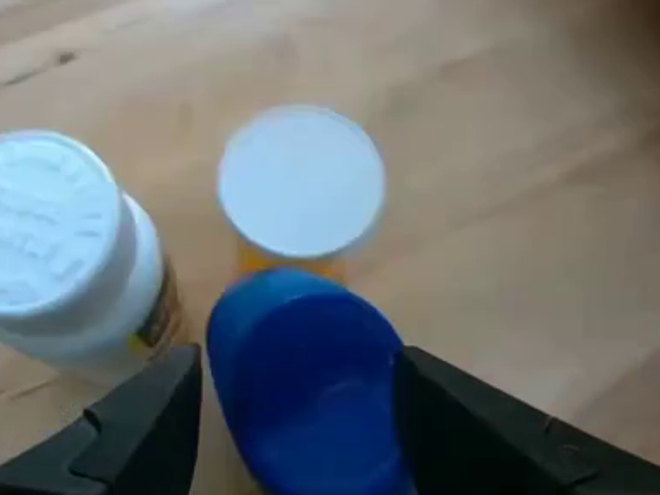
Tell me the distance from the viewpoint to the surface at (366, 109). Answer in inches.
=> Approximately 9.6 inches.
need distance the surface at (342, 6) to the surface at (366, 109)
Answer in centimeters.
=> I get 5.4 centimeters.
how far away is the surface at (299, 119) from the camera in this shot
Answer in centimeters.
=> I'd say 15.9 centimeters.
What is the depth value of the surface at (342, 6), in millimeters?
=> Depth: 261 millimeters.
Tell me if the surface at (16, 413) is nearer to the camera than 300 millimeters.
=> yep
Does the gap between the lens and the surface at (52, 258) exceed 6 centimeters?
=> yep
